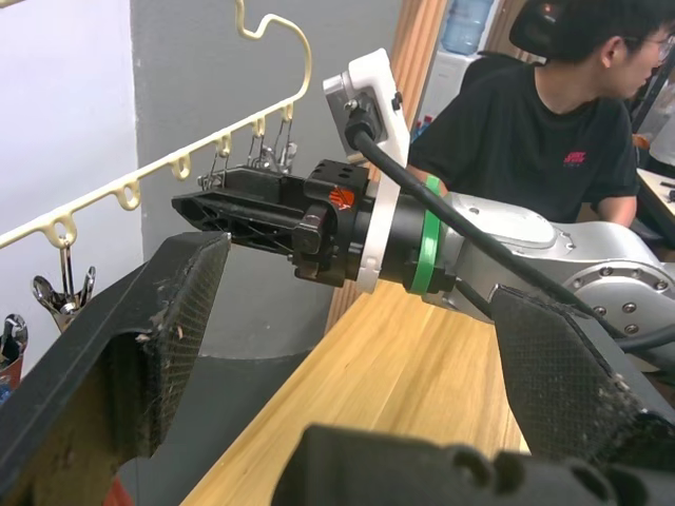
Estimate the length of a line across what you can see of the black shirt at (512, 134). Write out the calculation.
True size ≈ 46.6 cm
Edges: (441, 113), (635, 171)
Size in pixels = sqrt((635 - 441)^2 + (171 - 113)^2) = 202 px
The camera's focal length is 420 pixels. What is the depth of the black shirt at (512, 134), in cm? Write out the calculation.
Depth = focal length * true size / size in pixels = 420 * 46.6 / 202 = 96.9 cm
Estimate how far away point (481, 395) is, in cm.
43.4
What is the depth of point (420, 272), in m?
0.208
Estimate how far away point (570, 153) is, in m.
0.905
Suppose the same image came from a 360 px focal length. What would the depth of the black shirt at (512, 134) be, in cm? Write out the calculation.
Depth = focal length * true size / size in pixels = 360 * 46.6 / 202 = 83.0 cm
